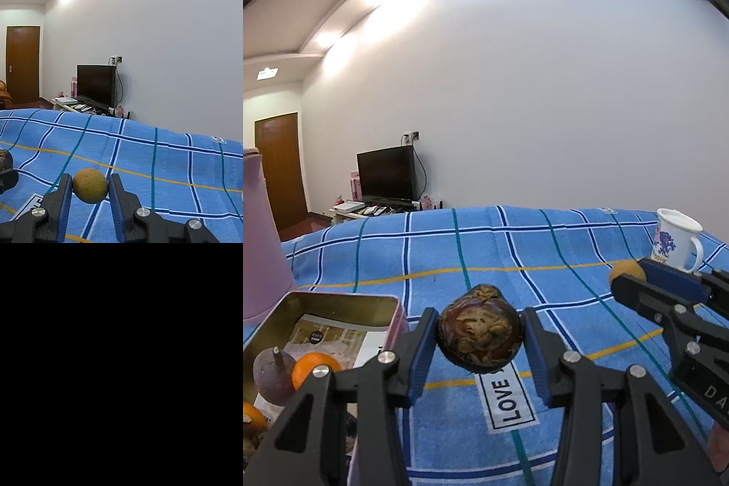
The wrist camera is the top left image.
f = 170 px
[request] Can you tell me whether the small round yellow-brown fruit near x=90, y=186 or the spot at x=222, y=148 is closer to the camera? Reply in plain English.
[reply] It's the small round yellow-brown fruit near x=90, y=186.
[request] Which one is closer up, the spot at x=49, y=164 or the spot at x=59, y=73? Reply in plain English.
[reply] The spot at x=49, y=164 is nearer the lens.
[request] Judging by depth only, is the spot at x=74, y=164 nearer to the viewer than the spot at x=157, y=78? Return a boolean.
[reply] true
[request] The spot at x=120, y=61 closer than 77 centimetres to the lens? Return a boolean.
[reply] false
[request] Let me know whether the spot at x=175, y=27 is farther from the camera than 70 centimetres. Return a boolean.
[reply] true
